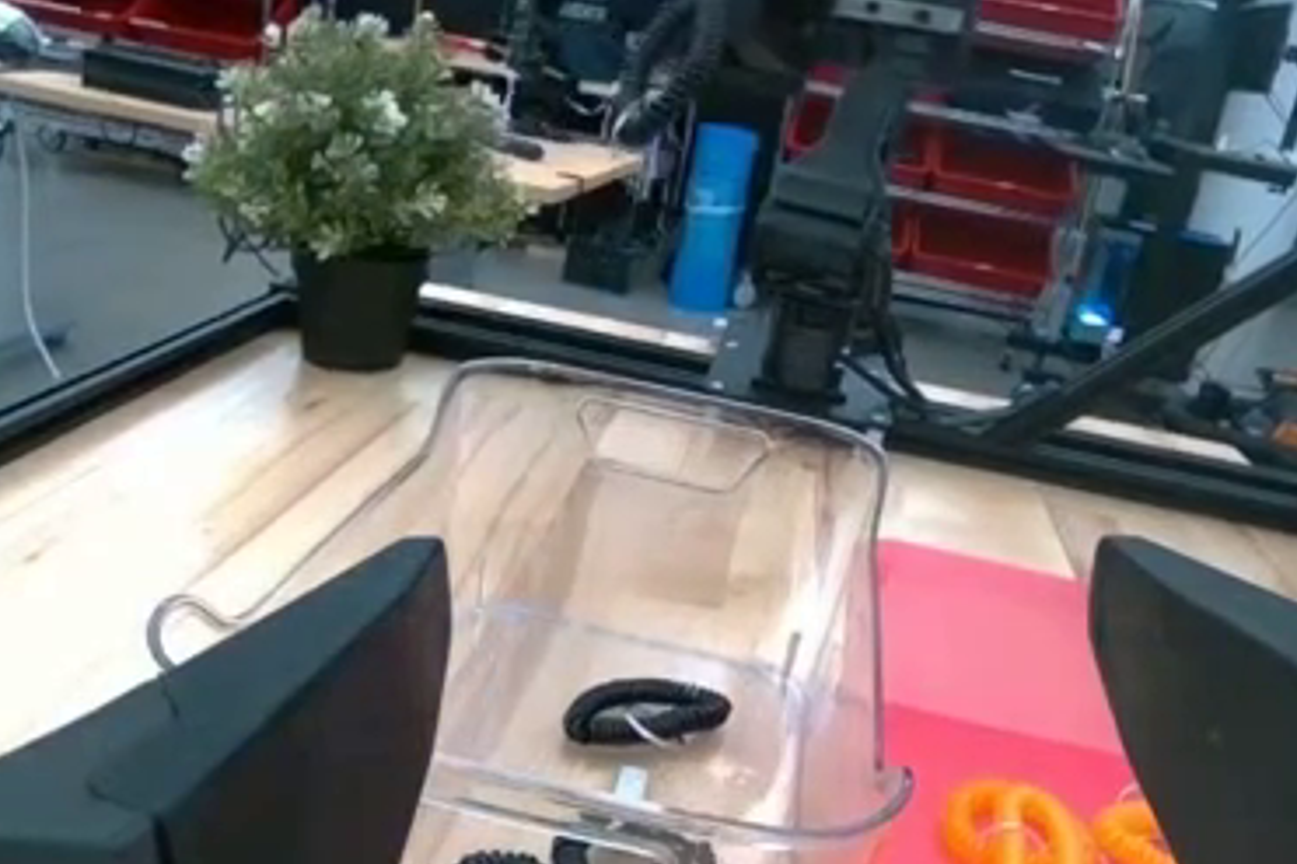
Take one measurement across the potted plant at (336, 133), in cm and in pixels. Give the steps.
True size ≈ 17.2 cm
Edges: (272, 33), (424, 268)
Apparent size = sqrt((424 - 272)^2 + (268 - 33)^2) = 280 px
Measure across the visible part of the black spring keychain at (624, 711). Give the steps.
True size ≈ 6.1 cm
Edges: (568, 711), (728, 711)
Apparent size = 728 - 568 = 160 px
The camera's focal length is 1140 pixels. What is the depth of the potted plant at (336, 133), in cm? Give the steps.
Depth = focal length * true size / apparent size = 1140 * 17.2 / 280 = 70.0 cm
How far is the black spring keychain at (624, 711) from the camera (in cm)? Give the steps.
Depth = focal length * true size / apparent size = 1140 * 6.1 / 160 = 43.5 cm
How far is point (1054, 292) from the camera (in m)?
3.93
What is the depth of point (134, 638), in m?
0.43
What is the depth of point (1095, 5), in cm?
399.5
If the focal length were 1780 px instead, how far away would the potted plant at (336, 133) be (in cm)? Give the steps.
Depth = focal length * true size / apparent size = 1780 * 17.2 / 280 = 109.3 cm
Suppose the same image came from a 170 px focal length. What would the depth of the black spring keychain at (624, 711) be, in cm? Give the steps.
Depth = focal length * true size / apparent size = 170 * 6.1 / 160 = 6.5 cm
